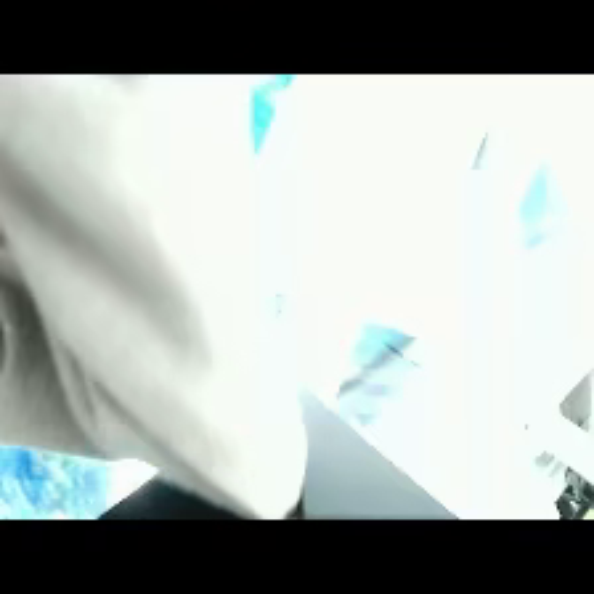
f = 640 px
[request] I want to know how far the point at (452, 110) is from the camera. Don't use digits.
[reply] fifteen inches
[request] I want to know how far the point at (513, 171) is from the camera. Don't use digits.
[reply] seventeen inches
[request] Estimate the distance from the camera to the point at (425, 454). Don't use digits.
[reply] eighteen inches
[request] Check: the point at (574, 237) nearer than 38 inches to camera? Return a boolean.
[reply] true
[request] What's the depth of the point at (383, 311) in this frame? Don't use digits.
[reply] fifteen inches
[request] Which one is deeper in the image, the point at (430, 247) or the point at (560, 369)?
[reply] the point at (560, 369)
